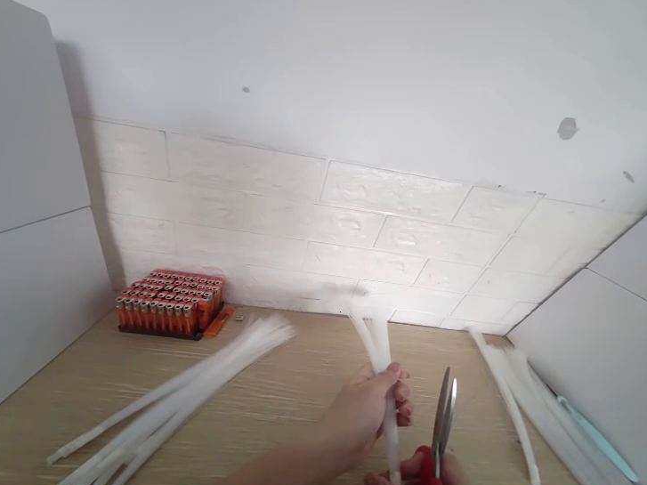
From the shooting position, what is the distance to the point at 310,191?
0.40 m

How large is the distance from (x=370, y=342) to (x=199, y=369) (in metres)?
0.21

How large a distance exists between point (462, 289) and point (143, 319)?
1.694ft

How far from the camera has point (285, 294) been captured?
508mm

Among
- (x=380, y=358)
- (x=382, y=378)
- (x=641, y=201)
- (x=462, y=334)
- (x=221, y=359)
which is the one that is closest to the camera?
(x=382, y=378)

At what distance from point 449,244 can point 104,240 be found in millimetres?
543

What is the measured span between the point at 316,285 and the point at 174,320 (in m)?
0.23

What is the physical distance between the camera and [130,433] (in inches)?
10.16

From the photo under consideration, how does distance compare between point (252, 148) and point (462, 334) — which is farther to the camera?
point (462, 334)

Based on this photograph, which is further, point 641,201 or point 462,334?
point 462,334

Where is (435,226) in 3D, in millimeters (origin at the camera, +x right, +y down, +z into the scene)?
(170, -32, 424)

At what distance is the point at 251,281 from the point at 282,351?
16.5 centimetres

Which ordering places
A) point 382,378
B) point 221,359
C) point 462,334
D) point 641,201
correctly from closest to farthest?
point 382,378
point 221,359
point 641,201
point 462,334

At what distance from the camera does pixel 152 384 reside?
334 millimetres

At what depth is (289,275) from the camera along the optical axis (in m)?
0.48

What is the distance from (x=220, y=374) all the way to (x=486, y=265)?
0.45 meters

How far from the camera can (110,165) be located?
1.265ft

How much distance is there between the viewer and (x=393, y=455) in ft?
0.73

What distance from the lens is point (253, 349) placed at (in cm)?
39.0

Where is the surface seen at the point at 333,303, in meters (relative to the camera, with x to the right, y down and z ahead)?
(0.020, 0.153, 0.515)

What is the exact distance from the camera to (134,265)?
482 millimetres

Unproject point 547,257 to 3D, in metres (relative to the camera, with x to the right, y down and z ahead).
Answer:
(0.366, 0.034, 0.450)

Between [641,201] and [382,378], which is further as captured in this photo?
[641,201]
